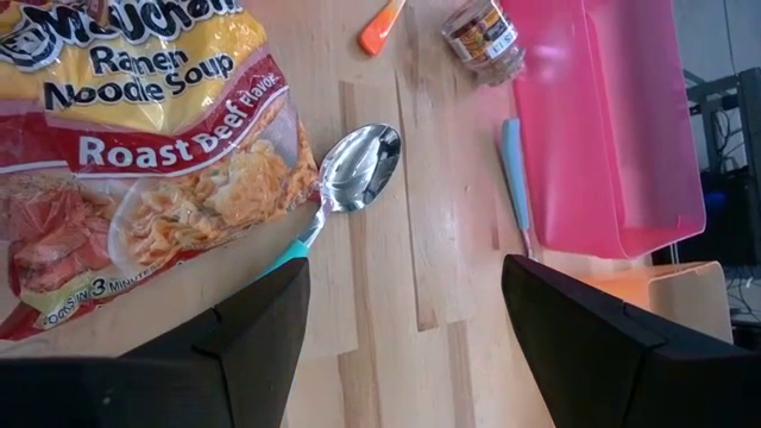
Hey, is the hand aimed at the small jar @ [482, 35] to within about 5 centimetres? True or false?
false
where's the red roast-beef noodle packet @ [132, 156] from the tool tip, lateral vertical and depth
left: 9.3 centimetres, up: 2.8 centimetres and forward: 3.1 centimetres
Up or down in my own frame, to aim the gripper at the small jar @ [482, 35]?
up
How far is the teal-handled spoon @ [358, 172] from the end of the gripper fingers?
11.2 centimetres
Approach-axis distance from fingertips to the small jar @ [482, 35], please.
18.9 centimetres
